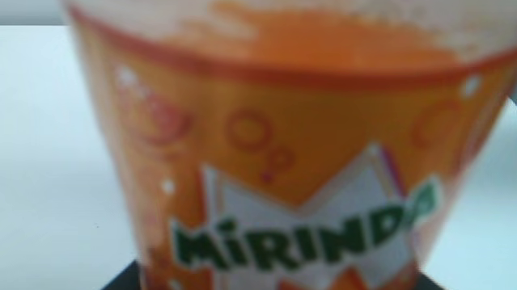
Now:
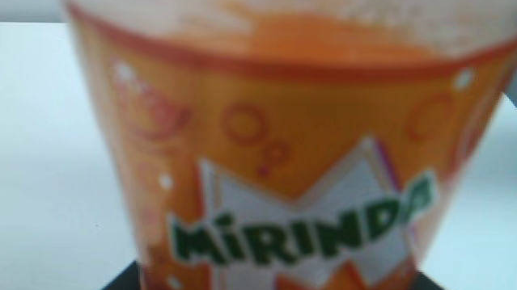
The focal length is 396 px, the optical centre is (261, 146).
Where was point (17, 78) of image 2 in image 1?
[18, 80]
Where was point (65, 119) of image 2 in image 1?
[66, 121]
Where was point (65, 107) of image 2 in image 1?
[66, 108]
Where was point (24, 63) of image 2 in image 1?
[25, 65]
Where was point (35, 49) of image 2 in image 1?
[36, 51]
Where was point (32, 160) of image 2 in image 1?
[33, 162]
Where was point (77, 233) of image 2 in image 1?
[76, 235]
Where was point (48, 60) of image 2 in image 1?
[49, 62]
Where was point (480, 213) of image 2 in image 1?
[479, 218]
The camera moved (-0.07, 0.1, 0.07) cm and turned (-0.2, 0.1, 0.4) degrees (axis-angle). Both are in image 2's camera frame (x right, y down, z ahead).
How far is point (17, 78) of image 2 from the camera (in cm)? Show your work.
Same point in image 1: (18, 80)
Lens distortion: small
With the camera's turn undone = (18, 80) rotated by (0.2, -0.1, -0.4) degrees = (16, 80)
Shift in y = 80 - 78 = 2 px, too small to triangulate
Depth ≈ 29.2 cm
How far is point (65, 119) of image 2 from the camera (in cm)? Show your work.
Same point in image 1: (66, 121)
Lens distortion: small
With the camera's turn undone = (66, 121) rotated by (0.2, -0.1, -0.4) degrees = (65, 121)
Shift in y = 121 - 119 = 2 px, too small to triangulate
Depth ≈ 27.0 cm
